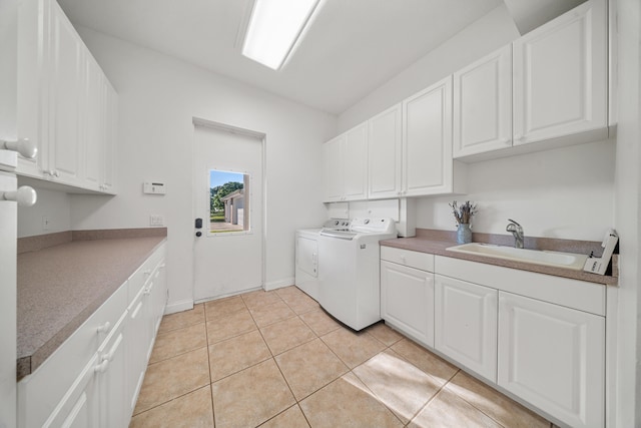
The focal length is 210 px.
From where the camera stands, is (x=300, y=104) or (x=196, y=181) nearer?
(x=196, y=181)

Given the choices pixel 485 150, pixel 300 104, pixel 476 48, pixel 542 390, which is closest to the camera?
pixel 542 390

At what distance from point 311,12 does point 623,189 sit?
217 centimetres

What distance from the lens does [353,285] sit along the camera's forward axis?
1892 millimetres

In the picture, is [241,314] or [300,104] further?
[300,104]

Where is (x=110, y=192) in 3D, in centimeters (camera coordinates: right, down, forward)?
(-187, -19, 184)

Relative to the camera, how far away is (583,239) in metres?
1.36

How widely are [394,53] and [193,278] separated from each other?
3330 mm

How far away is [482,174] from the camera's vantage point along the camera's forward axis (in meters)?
1.81

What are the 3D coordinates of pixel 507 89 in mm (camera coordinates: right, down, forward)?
(1292, -859, 1429)

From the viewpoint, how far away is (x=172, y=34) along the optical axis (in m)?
1.96

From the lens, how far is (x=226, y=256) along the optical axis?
2641mm

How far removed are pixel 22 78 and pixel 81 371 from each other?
1.27 meters

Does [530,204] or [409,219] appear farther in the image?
[409,219]

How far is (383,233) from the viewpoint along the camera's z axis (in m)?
2.11

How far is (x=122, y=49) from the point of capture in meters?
2.00

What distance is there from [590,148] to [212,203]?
11.0ft

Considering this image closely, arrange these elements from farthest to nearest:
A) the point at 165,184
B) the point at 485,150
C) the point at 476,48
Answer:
the point at 165,184 > the point at 476,48 > the point at 485,150

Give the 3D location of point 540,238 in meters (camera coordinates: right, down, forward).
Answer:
(1.60, 0.17, 1.50)

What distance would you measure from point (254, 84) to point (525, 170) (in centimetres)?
296

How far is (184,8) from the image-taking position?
5.62 ft

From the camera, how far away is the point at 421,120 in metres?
1.93

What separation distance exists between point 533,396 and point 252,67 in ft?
11.5
